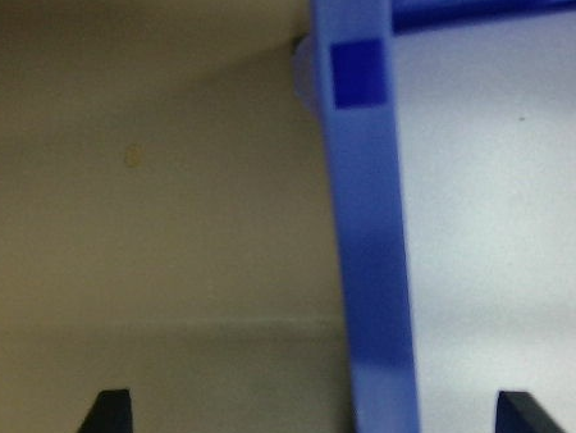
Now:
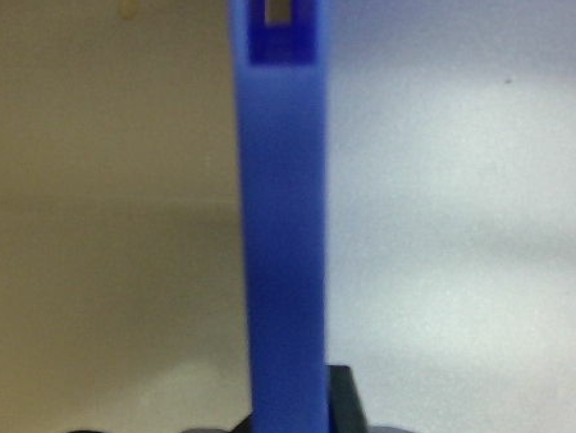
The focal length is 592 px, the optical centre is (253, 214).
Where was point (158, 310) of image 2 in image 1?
[172, 425]
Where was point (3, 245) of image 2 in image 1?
[25, 373]
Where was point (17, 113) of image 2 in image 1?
[37, 254]
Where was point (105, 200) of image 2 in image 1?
[119, 326]
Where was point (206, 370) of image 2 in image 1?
out of view
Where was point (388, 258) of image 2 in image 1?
hidden
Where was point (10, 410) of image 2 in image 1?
out of view
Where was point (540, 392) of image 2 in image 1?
out of view
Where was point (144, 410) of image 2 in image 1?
out of view
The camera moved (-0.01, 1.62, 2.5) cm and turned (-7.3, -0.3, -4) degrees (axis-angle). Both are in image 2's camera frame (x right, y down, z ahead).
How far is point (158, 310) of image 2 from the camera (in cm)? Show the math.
Match in image 1: (172, 425)
Lens distortion: small
Without the rotation = (172, 425) rotated by (7.3, 0.3, 4) degrees = (167, 337)
Shift in y = 337 − 310 = 27 px
Pixels from centre = 337 − 214 = 123 px
Depth = (focal length × move down − pixels from centre × move ahead) / shift = (592 × 1.62 − 123 × 2.5) / 27 = (959.04 − 307.5) / 27 = 651.54 / 27 = 24.1 cm
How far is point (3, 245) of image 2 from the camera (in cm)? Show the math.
Match in image 1: (25, 373)
Lens distortion: small
Without the rotation = (25, 373) rotated by (7.3, 0.3, 4) degrees = (26, 279)
Shift in y = 279 − 245 = 34 px
Pixels from centre = 279 − 214 = 65 px
Depth = (focal length × move down − pixels from centre × move ahead) / shift = (592 × 1.62 − 65 × 2.5) / 34 = (959.04 − 162.5) / 34 = 796.54 / 34 = 23.4 cm
